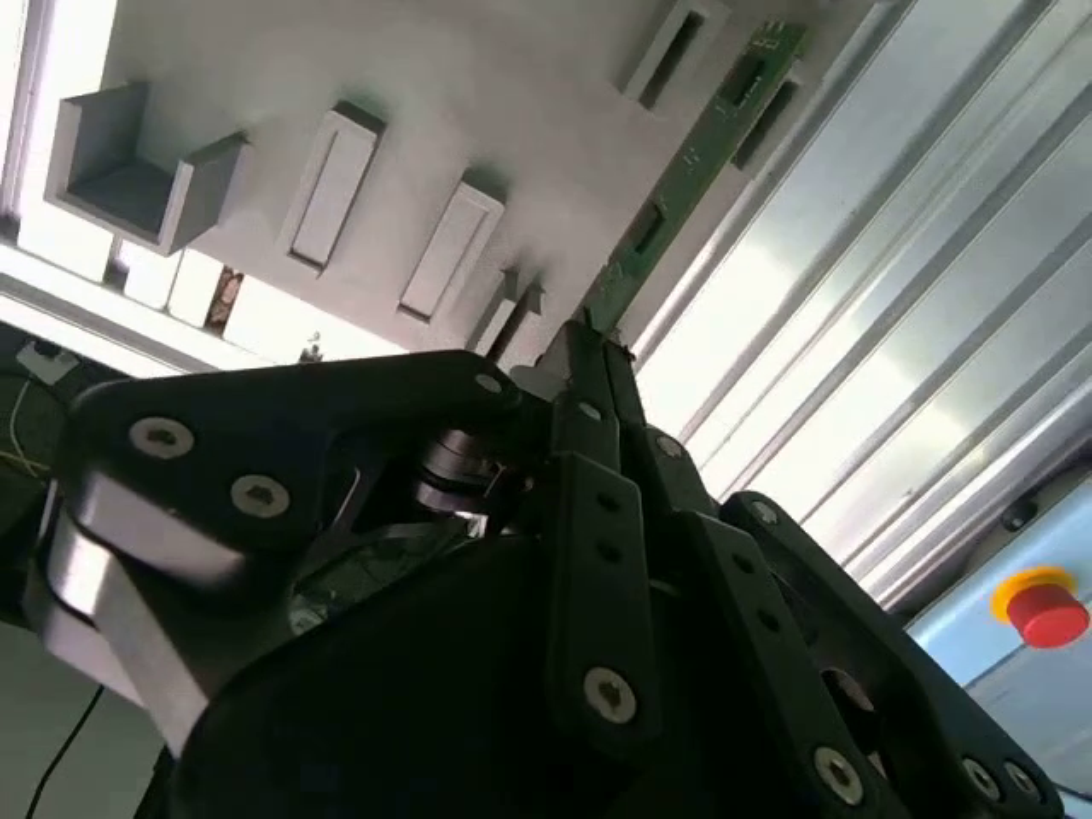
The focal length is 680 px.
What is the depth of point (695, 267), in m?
0.26
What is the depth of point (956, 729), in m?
0.09
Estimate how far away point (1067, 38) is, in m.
0.22
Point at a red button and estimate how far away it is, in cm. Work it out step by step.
Position in the image: (1048, 618)
Opposite edges: (1030, 588), (1067, 644)
Apparent span = √((1067 - 1030)² + (644 - 588)²) = 67 px
Actual span ≈ 2.9 cm
Depth = focal length · actual span / apparent span = 680 · 2.9 / 67 = 29.4 cm
